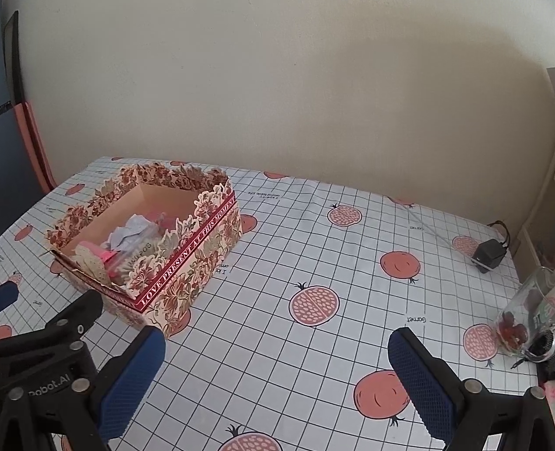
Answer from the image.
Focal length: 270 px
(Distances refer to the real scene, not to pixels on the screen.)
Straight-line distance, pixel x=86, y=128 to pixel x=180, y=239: 40.4 in.
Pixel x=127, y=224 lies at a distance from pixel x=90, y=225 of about 3.7 in.
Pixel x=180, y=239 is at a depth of 11.8 in.
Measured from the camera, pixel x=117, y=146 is 34.4 in away.
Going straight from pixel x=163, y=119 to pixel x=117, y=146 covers 11.7 in.
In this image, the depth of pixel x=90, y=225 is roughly 15.0 in.
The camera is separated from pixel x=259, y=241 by 17.5 in.
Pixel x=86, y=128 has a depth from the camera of 35.1 in.
